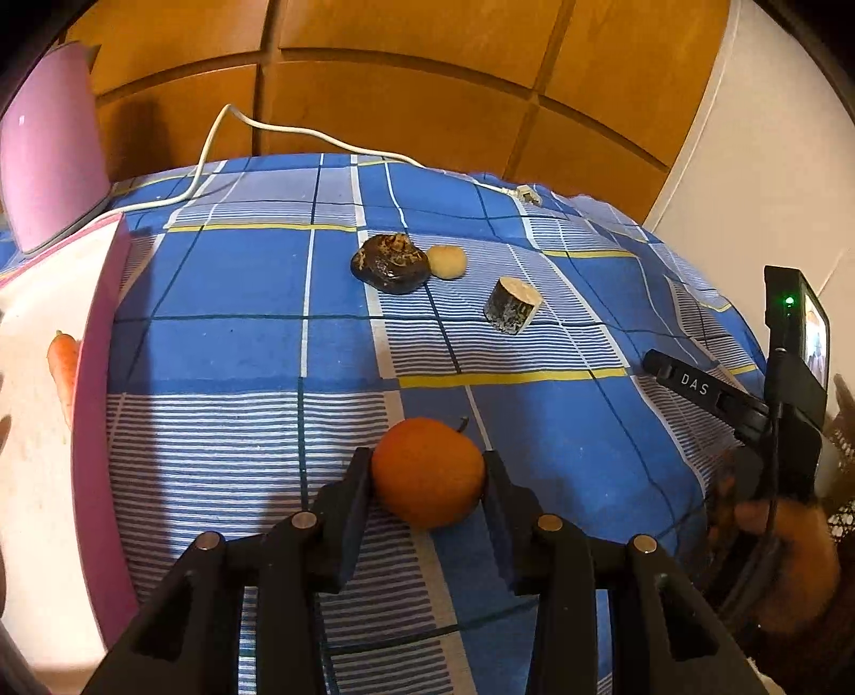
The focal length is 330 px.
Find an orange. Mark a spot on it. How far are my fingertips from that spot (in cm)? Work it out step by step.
Where the fingertips would meet: pixel (424, 458), depth ≈ 13.1 cm
Orange: pixel (428, 471), depth ≈ 9.5 cm
Forward = object depth − fingertip depth = 9.5 − 13.1 = -3.6 cm
Right of the fingertips ≈ 0.1 cm
Down from the fingertips ≈ -0.6 cm
Straight-line distance = √(forward² + right² + down²) = √((-3.6)² + 0.1² + (-0.6)²) = 3.7 cm
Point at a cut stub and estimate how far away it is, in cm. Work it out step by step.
Position in the image: (512, 305)
Opposite edges: (491, 293), (532, 318)
Size in pixels = √((532 − 491)² + (318 − 293)²) = 48 px
Physical size ≈ 3.0 cm
Distance from the camera = focal length × physical size / size in pixels = 330 × 3.0 / 48 = 20.6 cm
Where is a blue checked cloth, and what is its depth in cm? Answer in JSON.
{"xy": [225, 300], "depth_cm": 16.2}
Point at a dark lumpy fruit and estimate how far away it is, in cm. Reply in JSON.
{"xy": [390, 262], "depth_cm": 18.8}
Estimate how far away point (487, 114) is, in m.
0.367
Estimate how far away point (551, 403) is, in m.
0.168
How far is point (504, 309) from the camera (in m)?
0.193
